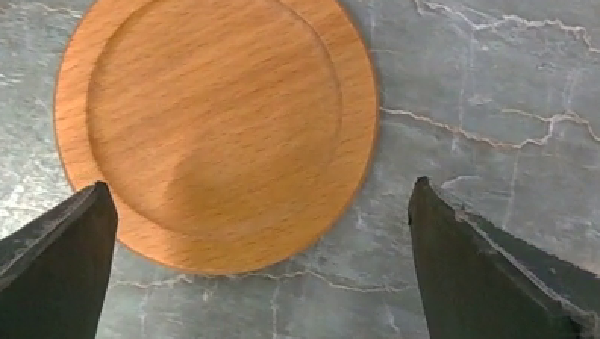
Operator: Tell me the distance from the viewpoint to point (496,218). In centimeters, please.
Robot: 18.7 centimeters
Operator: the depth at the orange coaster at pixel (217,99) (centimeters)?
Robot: 17.9 centimeters
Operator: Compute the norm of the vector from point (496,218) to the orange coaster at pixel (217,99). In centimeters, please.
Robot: 8.4 centimeters
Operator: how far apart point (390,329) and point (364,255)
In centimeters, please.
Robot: 2.2 centimeters
